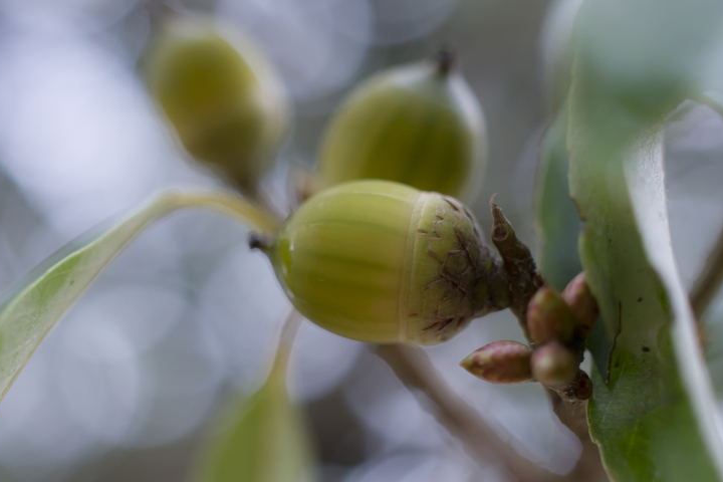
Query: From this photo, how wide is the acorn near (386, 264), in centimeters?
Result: 1.2 centimeters
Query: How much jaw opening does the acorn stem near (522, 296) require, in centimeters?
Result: 0.3 centimeters
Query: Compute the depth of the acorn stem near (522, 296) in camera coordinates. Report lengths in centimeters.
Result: 8.1 centimeters
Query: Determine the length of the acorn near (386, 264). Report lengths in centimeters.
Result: 2.0 centimeters
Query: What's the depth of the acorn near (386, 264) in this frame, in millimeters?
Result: 82 millimeters
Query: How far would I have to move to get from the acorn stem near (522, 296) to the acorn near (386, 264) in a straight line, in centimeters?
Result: 1.1 centimeters
